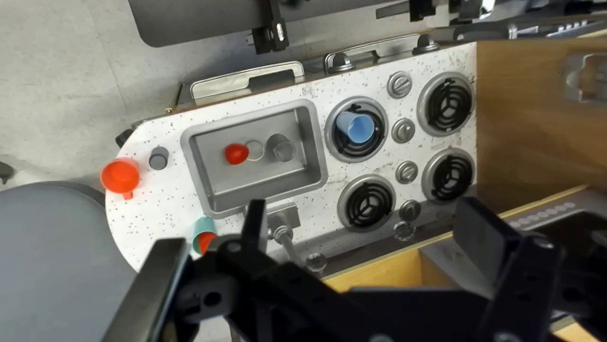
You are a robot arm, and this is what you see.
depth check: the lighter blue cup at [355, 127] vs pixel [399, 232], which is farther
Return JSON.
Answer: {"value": "pixel [399, 232]"}
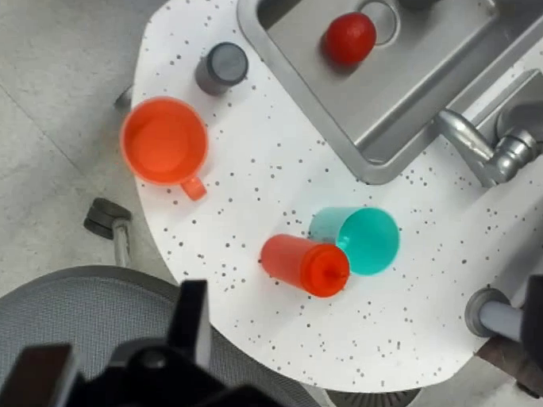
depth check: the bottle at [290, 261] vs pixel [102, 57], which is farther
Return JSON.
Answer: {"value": "pixel [102, 57]"}
